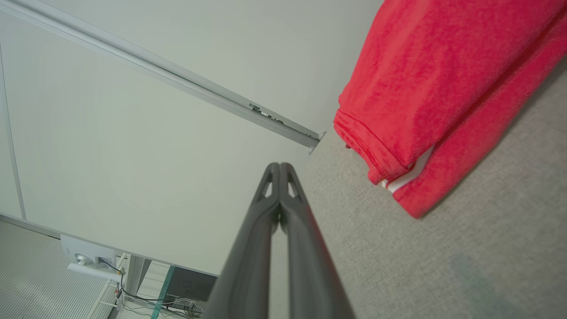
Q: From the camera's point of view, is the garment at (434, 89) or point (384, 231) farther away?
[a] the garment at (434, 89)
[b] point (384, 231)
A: b
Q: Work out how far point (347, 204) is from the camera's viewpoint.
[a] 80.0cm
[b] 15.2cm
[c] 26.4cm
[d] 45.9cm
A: c
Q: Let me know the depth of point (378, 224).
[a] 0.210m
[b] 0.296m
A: a
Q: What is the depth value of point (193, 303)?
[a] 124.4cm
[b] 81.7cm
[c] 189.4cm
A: c
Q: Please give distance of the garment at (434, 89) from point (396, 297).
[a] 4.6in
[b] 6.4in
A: b
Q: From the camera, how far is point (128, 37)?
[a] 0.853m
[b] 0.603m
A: b
